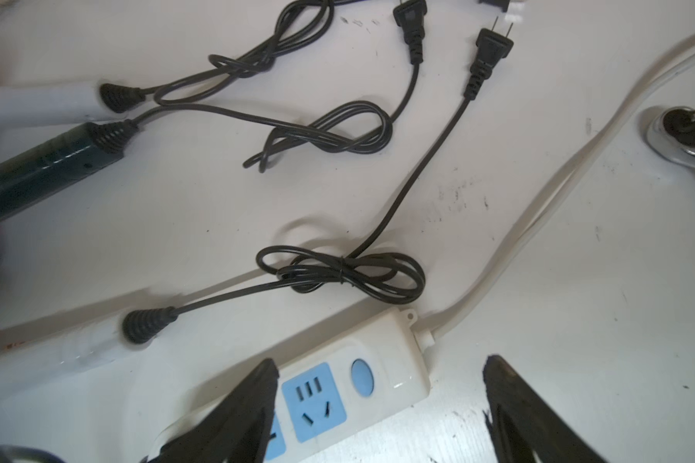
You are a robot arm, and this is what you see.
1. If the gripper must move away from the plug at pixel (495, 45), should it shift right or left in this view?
left
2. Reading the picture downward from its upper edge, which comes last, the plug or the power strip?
the power strip
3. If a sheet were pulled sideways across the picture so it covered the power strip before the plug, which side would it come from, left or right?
left
